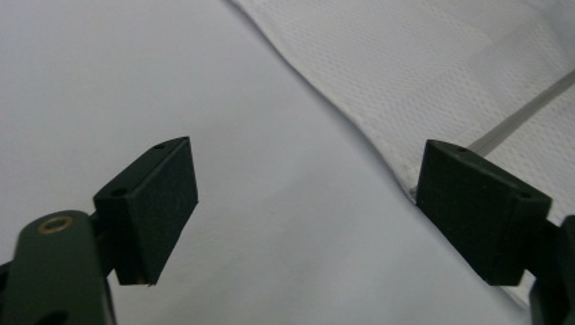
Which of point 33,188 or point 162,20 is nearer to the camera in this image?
point 33,188

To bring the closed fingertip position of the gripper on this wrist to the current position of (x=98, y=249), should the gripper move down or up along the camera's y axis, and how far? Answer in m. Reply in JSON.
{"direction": "down", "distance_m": 0.025}

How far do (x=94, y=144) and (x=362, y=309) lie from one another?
0.187m

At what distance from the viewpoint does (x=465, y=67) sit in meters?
0.270

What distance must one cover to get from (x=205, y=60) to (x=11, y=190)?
0.150 m

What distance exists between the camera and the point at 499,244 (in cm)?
7.5

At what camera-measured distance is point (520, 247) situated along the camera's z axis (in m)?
0.074

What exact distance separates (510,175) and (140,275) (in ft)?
0.333

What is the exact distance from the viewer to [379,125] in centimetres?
22.0

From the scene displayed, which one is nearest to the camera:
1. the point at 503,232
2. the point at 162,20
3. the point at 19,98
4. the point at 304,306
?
the point at 503,232

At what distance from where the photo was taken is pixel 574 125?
241mm

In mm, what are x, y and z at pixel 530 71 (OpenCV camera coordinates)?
(230, -87, 276)

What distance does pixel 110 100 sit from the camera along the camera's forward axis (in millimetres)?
203

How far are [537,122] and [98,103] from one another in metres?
0.339

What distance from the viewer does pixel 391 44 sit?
27.5 cm

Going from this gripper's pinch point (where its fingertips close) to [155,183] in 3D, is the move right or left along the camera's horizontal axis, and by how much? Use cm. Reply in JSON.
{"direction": "left", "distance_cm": 4.1}

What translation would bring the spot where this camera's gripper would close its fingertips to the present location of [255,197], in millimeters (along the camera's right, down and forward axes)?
(-24, 26, 73)

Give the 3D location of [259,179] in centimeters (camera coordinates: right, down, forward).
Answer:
(-1.8, 1.1, 18.7)

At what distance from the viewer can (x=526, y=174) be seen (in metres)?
0.214

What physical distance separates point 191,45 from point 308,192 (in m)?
0.159

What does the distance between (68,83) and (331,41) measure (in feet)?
0.693

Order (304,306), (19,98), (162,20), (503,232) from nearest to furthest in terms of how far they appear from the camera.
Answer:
1. (503,232)
2. (304,306)
3. (19,98)
4. (162,20)

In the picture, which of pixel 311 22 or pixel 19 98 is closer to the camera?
pixel 19 98

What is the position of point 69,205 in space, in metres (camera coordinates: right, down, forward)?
(-0.121, 0.024, 0.163)

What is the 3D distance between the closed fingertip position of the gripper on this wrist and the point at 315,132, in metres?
0.107

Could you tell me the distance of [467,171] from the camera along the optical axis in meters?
0.084

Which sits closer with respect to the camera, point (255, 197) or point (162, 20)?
point (255, 197)
